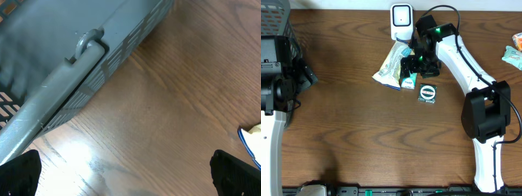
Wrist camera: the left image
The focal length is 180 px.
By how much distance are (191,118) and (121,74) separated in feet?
0.575

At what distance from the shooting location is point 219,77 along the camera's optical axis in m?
0.391

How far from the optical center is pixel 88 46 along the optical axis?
0.146 meters

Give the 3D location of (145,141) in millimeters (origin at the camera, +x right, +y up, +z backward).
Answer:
(32, -89, -366)

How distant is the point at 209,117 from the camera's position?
15.05 inches

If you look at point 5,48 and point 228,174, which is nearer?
point 228,174

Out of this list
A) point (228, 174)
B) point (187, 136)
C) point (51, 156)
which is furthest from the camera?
point (187, 136)

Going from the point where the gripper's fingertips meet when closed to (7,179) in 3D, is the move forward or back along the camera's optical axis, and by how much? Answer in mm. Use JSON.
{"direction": "back", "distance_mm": 23}

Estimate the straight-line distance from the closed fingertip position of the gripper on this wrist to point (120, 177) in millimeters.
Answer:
289

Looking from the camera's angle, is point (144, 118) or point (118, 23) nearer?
point (118, 23)

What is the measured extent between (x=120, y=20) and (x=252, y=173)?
0.484 ft

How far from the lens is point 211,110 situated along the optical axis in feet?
1.259

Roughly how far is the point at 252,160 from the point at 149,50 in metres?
0.320

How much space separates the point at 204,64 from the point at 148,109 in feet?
0.524

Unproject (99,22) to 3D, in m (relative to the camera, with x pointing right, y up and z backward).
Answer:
(-0.066, 0.162, -0.377)

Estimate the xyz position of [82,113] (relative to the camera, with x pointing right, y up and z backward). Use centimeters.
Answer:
(-9.7, -3.2, -35.7)

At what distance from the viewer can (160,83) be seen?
378mm

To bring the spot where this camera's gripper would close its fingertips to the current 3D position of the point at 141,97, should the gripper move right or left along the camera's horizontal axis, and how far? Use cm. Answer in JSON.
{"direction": "right", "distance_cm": 2.8}

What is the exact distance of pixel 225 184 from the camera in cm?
8.0

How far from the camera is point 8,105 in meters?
0.330

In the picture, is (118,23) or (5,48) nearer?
(118,23)

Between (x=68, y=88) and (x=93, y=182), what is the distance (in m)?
0.274

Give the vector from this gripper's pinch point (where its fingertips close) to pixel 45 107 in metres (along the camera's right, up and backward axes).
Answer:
(-0.061, 0.027, -0.039)

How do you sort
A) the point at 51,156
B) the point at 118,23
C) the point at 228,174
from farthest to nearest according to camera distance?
the point at 51,156 > the point at 118,23 > the point at 228,174

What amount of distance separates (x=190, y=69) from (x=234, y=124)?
0.497 ft

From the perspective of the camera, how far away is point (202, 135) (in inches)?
14.88

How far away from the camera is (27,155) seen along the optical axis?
8.6 centimetres
